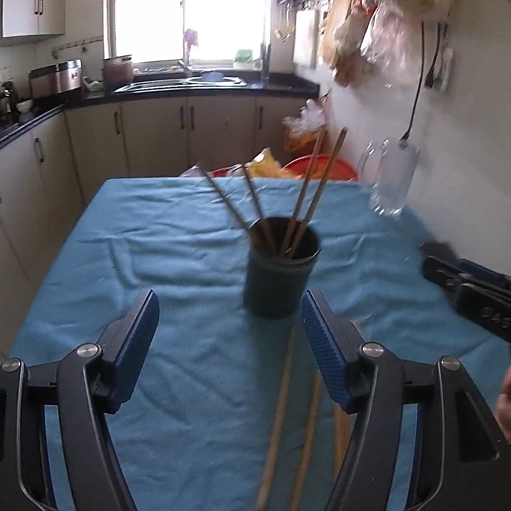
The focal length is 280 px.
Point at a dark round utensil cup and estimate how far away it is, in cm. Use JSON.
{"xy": [274, 287], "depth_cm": 29.3}
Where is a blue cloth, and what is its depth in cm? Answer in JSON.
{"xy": [191, 433], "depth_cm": 20.7}
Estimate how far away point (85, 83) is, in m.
1.59
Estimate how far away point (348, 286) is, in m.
0.37
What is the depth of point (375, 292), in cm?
35.8
